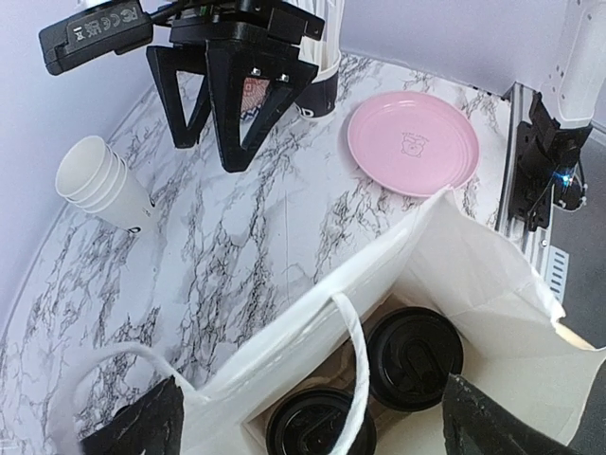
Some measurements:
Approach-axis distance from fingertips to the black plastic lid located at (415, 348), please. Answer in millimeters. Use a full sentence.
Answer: The along-axis distance from the fingertips to the black plastic lid located at (415, 348) works out to 111 mm.
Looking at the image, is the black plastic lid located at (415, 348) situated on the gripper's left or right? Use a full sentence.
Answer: The side of the gripper that the black plastic lid located at (415, 348) is on is the right.
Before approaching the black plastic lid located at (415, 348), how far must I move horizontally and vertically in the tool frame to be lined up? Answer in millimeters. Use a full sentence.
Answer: In gripper coordinates, pointing the fingers straight at the black plastic lid located at (415, 348) calls for a shift of 82 mm right and 91 mm down.
